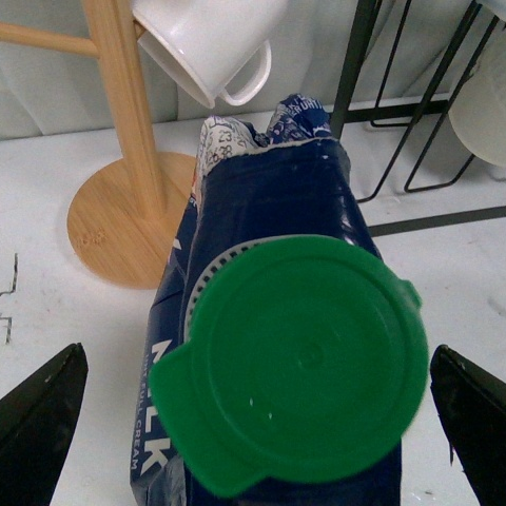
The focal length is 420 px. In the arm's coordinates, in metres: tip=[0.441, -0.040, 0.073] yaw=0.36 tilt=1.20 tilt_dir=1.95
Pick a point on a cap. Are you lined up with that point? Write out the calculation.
Cap: pixel (296, 364)
Going straight down, the gripper lands at: (231, 481)
Error right in the image ≈ 0.003 m
Error up in the image ≈ -0.024 m (measured in the arm's xy plane; from this camera angle, the point appears above the landing spot)
Image right, in the arm's axes = (cos(yaw), sin(yaw)) = (cos(0.36), sin(0.36)) = (0.936, 0.352)
Image up, in the arm's axes = (-sin(yaw), cos(yaw)) = (-0.352, 0.936)
Move = error right · image right + error up · image up = 0.003 · (0.936, 0.352) + (-0.024) · (-0.352, 0.936) = (0.011, -0.021) m
Goal = tip + move = (0.441, -0.040) + (0.011, -0.021) = (0.452, -0.061) m
Distance to move = √(0.011² + (-0.021)²) = 0.024 m
Lined up (within 0.02 m)? 0.024 ≥ 0.02, so no
